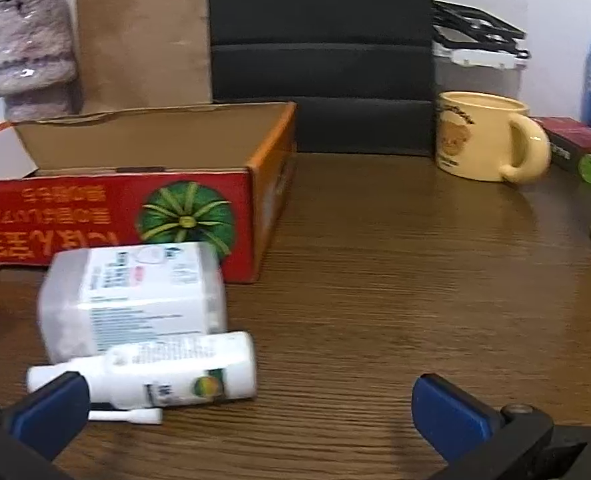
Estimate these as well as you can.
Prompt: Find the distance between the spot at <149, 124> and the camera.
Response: around 19.1 inches

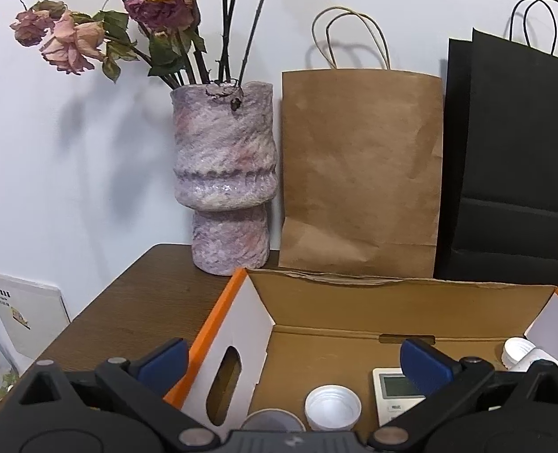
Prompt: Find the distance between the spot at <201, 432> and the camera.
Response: around 2.3 inches

